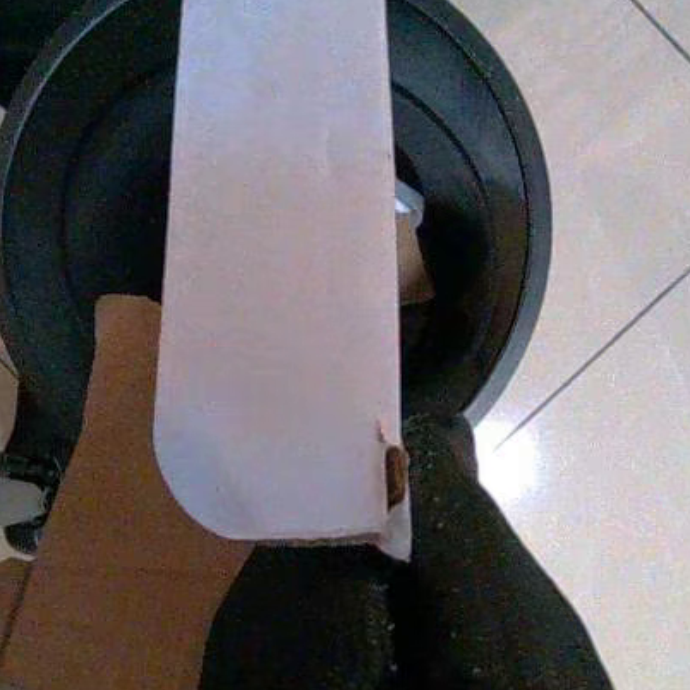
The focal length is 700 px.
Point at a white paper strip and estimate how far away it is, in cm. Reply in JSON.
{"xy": [278, 357], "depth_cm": 6.4}
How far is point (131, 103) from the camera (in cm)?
33.9
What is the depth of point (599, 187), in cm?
54.4
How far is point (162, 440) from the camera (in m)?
0.06
